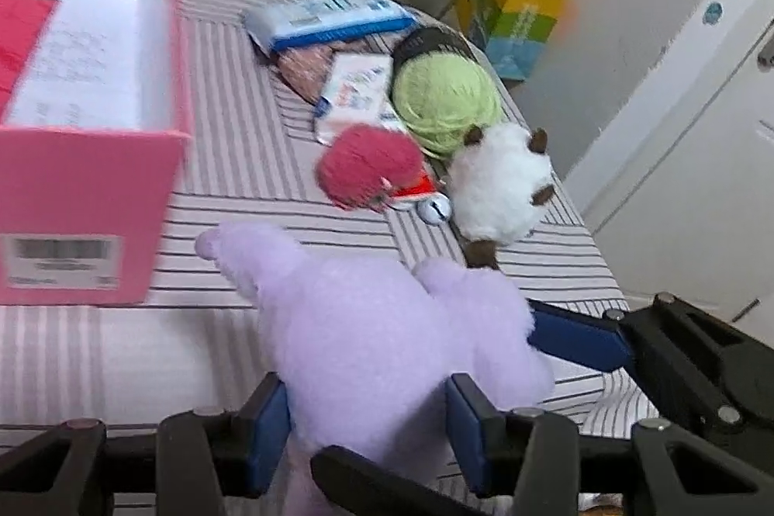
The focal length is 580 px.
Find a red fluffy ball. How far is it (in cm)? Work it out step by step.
Location: (369, 160)
Endpoints: (319, 187), (413, 140)
Span in the image = √((413 − 319)² + (187 − 140)²) = 105 px
True span ≈ 6.8 cm
Distance = focal length × true span ÷ span in the image = 580 × 6.8 ÷ 105 = 37.6 cm
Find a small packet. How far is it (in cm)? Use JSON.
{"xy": [352, 95], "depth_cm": 39.9}
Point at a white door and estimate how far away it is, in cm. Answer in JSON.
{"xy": [768, 82], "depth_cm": 73.7}
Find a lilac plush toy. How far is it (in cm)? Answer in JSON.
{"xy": [357, 332], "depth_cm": 15.3}
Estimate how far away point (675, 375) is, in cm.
16.1
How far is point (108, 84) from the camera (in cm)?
33.7
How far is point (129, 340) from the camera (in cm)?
25.0
